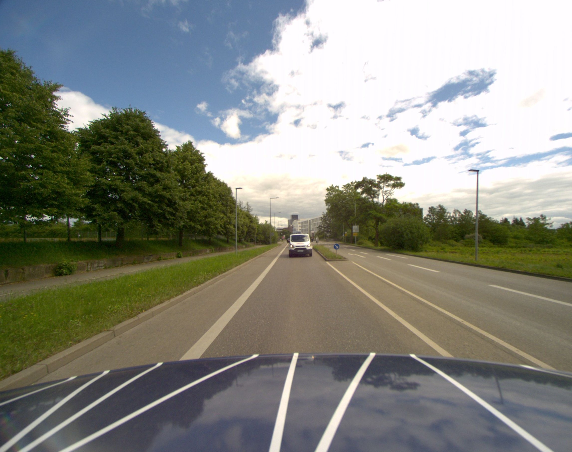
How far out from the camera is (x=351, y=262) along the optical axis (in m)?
13.3

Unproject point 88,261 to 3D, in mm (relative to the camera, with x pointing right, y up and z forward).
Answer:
(-12184, -2255, 14620)

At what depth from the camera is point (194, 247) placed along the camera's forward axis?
29.7 m

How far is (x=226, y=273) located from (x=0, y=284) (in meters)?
9.28

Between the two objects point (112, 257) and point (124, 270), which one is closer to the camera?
point (124, 270)

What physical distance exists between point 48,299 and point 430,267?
14.9 metres

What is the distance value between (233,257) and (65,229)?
11334 mm

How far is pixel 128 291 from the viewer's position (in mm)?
5939

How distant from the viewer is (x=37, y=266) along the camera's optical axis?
468 inches

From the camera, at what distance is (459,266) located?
1229 centimetres

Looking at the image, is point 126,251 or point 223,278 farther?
point 126,251

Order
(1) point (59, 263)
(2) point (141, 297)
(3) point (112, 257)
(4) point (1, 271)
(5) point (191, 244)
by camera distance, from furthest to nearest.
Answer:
(5) point (191, 244) > (3) point (112, 257) > (1) point (59, 263) > (4) point (1, 271) > (2) point (141, 297)

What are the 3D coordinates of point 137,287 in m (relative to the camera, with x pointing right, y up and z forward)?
(-4.39, -1.85, 6.87)

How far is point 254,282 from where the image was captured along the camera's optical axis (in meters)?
8.98

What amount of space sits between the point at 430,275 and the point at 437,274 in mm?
564

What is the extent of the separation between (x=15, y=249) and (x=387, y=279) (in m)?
18.4

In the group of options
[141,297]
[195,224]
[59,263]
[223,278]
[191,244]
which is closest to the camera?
[141,297]

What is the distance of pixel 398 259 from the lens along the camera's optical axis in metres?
15.7

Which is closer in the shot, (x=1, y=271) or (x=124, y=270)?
(x=1, y=271)

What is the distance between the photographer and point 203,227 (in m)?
26.3

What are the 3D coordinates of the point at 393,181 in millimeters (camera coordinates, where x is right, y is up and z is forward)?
(17435, 7068, 35990)

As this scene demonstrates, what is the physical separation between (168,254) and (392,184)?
33266 millimetres

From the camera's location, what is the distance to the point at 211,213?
27.0 m
